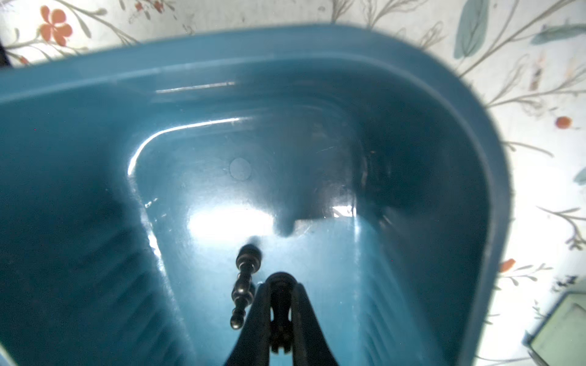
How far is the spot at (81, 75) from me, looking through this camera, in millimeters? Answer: 42 millimeters
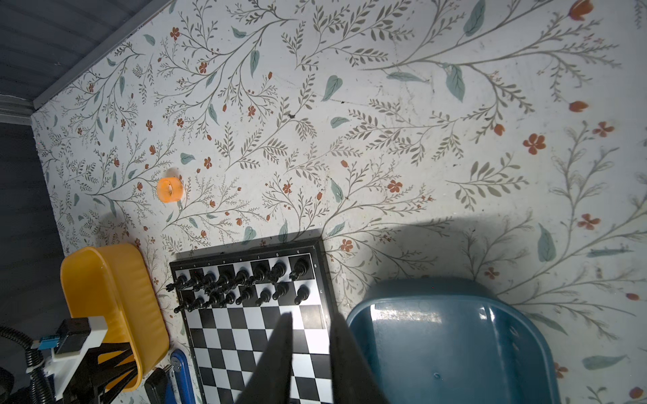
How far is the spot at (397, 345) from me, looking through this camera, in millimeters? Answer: 274 millimeters
